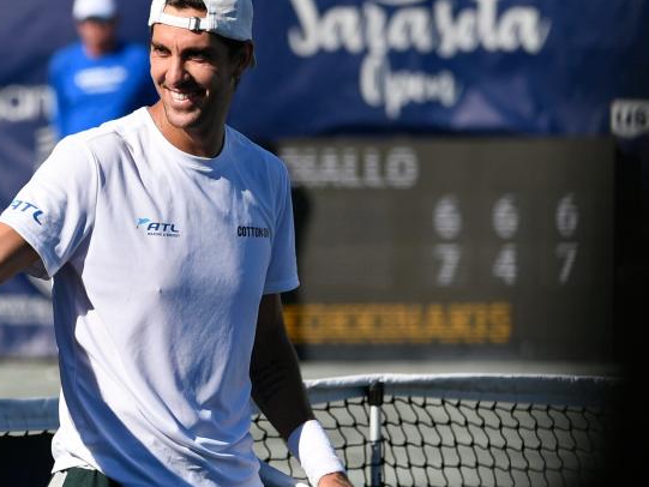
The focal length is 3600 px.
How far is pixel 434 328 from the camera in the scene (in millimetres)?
24766

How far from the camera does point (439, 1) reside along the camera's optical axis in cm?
2532

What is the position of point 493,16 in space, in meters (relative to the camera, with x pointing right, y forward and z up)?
(1.19, 25.36, 1.60)

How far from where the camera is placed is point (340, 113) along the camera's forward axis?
25.2m

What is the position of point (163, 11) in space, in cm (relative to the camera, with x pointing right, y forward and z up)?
(-31, 691, 45)

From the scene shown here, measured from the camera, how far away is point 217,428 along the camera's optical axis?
22.7 feet

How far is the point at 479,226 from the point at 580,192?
2.49 feet

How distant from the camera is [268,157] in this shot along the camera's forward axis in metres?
7.50

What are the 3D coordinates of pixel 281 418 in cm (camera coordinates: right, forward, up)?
(-9, 763, -37)

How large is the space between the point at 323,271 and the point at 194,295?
17427 millimetres

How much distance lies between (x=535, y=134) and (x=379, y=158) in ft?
4.51

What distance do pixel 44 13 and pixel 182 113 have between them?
17861mm

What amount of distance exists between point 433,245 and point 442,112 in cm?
123

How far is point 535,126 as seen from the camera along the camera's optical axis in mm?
25456

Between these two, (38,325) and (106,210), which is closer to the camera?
(106,210)

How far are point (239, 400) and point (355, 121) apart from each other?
1825cm

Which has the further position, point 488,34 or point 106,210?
point 488,34

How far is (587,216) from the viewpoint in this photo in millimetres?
24709

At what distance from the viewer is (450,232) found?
24.6m

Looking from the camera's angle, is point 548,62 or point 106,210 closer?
point 106,210

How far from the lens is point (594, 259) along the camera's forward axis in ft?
75.6
